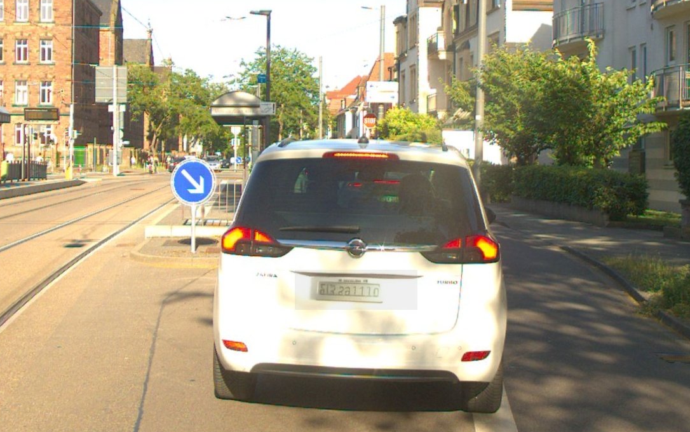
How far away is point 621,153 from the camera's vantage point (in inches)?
1140

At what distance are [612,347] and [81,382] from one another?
15.0ft

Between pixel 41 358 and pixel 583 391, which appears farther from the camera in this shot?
pixel 41 358

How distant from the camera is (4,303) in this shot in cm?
1081

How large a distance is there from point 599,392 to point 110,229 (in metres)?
15.9

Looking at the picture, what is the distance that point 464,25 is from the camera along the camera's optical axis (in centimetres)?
6138

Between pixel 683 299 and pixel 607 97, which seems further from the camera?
pixel 607 97

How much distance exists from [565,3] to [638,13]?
20.4ft

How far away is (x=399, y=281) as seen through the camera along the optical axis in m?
5.88

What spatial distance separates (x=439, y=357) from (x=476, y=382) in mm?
449

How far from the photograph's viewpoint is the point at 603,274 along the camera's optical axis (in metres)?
14.8

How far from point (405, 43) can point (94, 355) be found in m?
67.4

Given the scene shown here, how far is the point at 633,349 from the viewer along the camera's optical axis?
9.00 m

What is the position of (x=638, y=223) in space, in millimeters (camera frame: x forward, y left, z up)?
(23664, -6692, -159)

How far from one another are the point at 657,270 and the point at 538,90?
1758 cm

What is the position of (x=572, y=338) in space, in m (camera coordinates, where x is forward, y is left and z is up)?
(9.41, -2.05, -1.05)

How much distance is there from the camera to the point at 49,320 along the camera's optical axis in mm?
9623

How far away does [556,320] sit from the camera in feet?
34.1

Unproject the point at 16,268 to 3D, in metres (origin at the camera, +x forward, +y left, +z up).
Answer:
(13.96, 4.49, -0.69)

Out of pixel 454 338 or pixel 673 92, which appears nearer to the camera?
pixel 454 338

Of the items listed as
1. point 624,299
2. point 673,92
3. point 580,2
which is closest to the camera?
point 624,299

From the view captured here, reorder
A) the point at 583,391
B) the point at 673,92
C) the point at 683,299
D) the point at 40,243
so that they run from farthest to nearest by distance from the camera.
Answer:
1. the point at 673,92
2. the point at 40,243
3. the point at 683,299
4. the point at 583,391

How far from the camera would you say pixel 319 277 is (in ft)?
18.7
